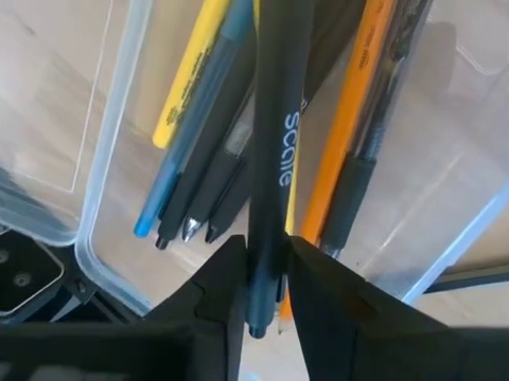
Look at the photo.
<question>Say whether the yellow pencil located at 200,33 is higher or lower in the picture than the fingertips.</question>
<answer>higher</answer>
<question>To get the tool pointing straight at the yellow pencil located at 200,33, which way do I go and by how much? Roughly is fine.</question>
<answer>left 2 cm, up 7 cm</answer>
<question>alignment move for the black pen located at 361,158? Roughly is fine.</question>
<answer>right 3 cm, up 2 cm</answer>
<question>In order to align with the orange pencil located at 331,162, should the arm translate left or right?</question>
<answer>right</answer>
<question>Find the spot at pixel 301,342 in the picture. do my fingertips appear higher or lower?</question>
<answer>higher</answer>
